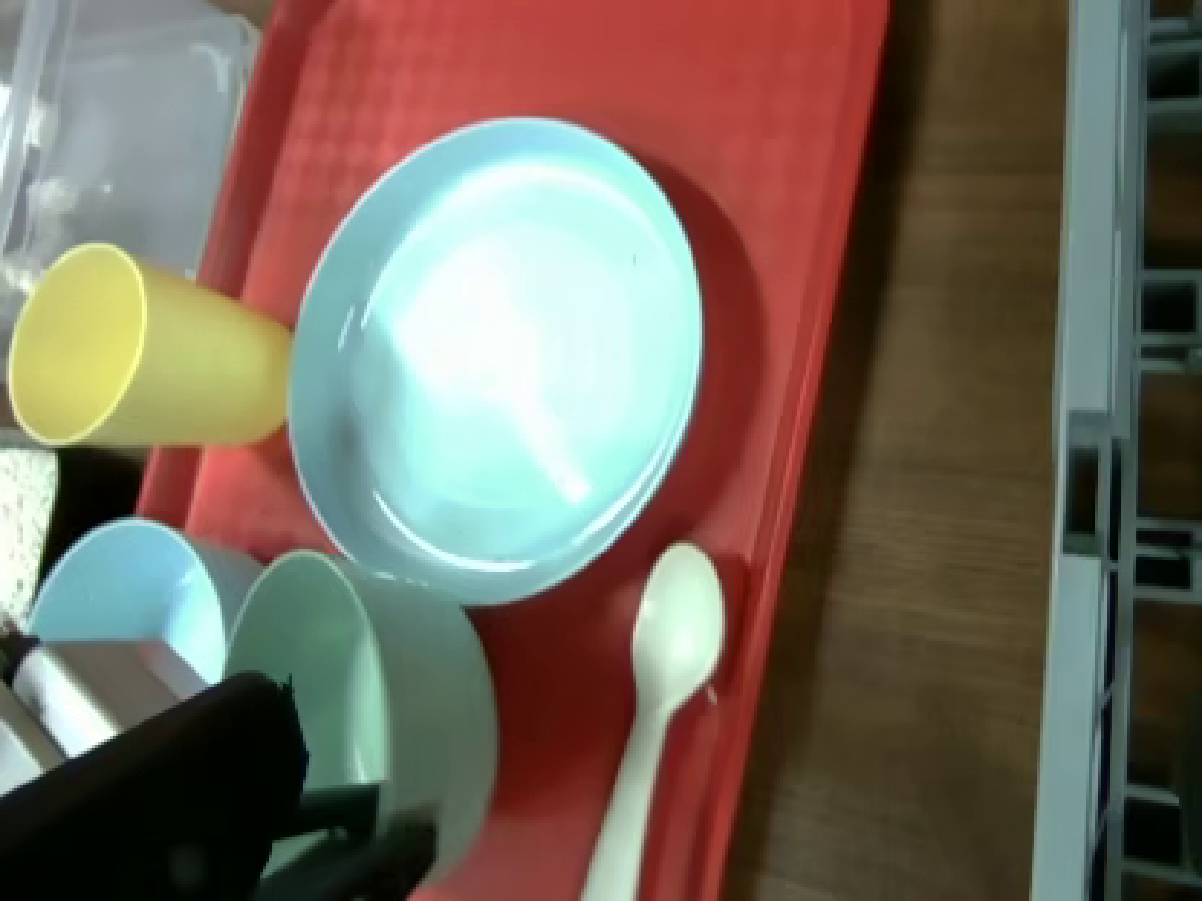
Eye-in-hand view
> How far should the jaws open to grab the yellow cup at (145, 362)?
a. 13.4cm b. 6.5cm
b. 6.5cm
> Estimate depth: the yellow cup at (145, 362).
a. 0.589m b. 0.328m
b. 0.328m
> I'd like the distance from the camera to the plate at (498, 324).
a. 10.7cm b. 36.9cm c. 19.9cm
b. 36.9cm
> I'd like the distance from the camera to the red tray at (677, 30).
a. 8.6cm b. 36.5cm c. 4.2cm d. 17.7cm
b. 36.5cm
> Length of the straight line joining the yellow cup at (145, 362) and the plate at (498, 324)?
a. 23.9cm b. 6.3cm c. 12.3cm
c. 12.3cm
